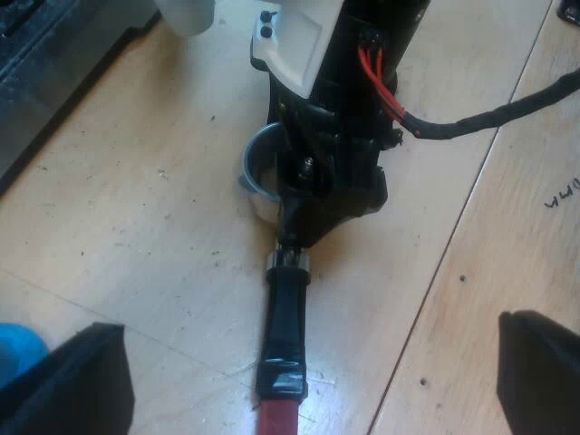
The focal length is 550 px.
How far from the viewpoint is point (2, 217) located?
0.33 meters

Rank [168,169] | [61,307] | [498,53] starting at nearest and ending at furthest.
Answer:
[61,307], [168,169], [498,53]

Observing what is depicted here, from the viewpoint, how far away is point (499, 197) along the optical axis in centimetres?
36.9

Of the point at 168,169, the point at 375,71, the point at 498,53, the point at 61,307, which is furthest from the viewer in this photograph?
the point at 498,53

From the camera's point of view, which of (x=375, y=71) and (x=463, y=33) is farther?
(x=463, y=33)

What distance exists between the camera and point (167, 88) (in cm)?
37.6

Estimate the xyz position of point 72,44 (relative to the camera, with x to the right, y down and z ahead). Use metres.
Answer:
(-0.132, -0.109, 0.325)

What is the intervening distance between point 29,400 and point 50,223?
266 millimetres

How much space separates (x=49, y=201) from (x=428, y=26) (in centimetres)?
30.1

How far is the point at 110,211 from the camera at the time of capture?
335mm

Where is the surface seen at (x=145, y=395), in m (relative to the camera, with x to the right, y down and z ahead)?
(-0.081, 0.088, 0.295)

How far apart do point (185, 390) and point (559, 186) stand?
278 millimetres

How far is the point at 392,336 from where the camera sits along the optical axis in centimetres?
32.3

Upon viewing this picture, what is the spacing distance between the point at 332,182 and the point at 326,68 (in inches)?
1.89

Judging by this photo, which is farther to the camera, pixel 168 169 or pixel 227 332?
pixel 168 169

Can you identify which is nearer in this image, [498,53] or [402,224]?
[402,224]

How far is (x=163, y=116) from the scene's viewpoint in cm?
36.7

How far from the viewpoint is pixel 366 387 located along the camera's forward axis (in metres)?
0.31

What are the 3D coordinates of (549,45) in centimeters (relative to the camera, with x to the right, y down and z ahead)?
(19.6, -14.5, 43.1)

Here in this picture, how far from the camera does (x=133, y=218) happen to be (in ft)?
1.10

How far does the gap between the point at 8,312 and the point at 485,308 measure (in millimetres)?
275

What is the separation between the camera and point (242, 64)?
1.285 ft

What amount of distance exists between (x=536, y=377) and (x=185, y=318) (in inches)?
9.38
